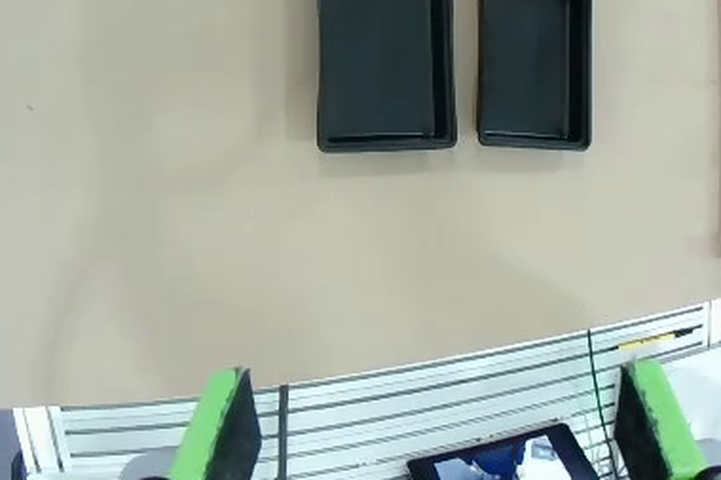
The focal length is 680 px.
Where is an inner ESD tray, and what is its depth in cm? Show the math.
Pixel: (384, 0)
Opposite edges: (322, 50), (451, 49)
Size in pixels = √((451 - 322)² + (50 - 49)²) = 129 px
True size ≈ 12.7 cm
Depth = focal length · true size / size in pixels = 680 · 12.7 / 129 = 66.9 cm
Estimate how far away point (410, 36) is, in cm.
67.3
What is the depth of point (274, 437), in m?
0.760
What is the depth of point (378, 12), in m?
0.658
